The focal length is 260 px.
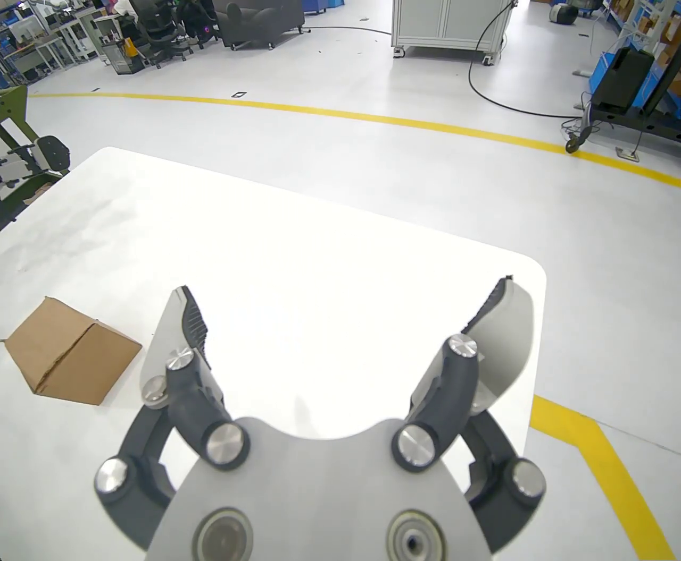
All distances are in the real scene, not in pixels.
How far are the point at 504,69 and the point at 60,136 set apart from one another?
412.1 cm

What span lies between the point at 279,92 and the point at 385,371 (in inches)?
101.91

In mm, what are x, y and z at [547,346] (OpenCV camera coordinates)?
(715, 275, 800)

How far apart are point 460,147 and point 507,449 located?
175.7 cm

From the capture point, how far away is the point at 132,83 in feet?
9.176

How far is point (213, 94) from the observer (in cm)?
229.6

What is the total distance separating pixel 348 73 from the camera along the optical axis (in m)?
2.325

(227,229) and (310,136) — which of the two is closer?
(227,229)

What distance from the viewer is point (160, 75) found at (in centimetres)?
284.8

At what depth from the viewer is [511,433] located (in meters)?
0.215

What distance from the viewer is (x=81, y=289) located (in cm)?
37.8

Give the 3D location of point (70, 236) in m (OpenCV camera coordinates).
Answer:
(-0.502, -0.052, 0.450)

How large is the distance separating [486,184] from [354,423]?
1.411 m

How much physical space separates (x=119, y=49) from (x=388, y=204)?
401.8cm

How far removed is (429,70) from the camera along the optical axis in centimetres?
221.7

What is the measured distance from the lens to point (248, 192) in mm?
455

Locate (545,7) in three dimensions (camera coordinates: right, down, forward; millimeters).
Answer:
(3523, -4284, 3657)

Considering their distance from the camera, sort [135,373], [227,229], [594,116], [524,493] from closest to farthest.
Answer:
[524,493] → [135,373] → [227,229] → [594,116]

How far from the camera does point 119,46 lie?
109.99 inches

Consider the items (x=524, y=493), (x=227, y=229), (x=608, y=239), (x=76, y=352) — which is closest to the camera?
(x=524, y=493)

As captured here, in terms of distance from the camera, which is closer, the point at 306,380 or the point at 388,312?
the point at 306,380

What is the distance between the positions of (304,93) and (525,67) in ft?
6.702

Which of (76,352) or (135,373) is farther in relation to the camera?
(135,373)
